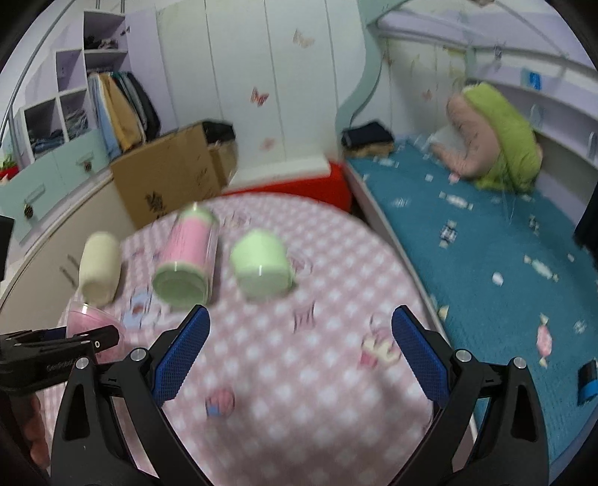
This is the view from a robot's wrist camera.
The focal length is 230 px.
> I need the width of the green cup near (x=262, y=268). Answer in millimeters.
54 millimeters
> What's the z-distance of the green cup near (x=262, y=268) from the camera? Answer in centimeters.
21.1 centimeters
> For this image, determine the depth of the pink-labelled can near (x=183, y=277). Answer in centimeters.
20.9 centimeters
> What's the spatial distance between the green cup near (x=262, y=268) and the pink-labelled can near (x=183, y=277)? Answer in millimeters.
82 millimeters
